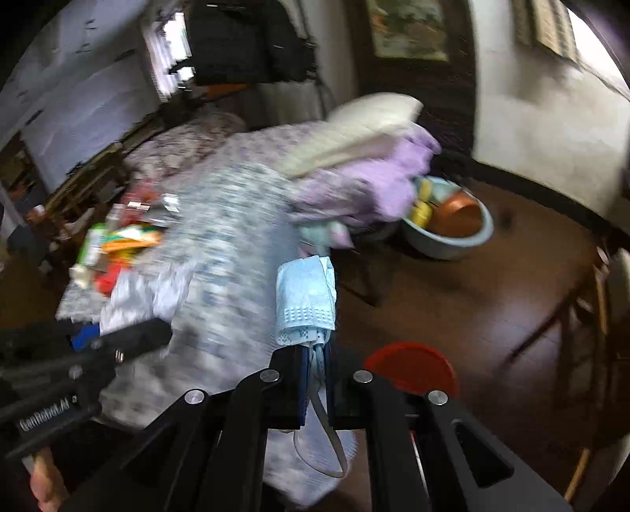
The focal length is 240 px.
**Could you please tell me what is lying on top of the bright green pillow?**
The pillow is whitish, with nothing on it.

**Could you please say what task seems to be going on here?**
The gripper seems to be picking up and moving a light-blue face mask.

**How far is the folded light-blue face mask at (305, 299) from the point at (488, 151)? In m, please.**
1.464 m

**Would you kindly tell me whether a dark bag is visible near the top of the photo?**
Yes, a dark bag is visible near the top.

